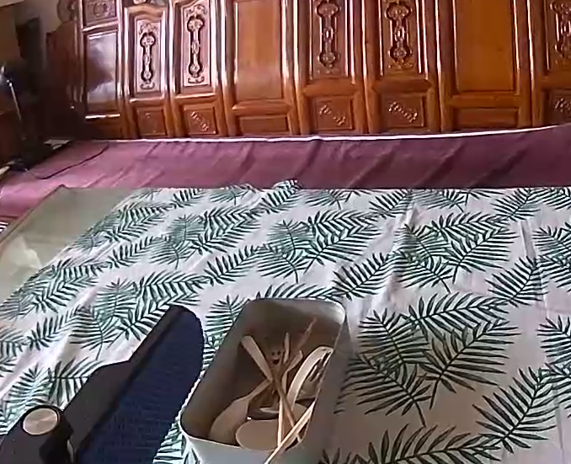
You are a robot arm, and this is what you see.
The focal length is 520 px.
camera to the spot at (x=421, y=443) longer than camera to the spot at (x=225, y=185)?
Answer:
No.
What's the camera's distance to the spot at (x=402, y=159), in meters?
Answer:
1.27 m.
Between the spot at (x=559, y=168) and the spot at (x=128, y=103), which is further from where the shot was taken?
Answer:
The spot at (x=128, y=103).
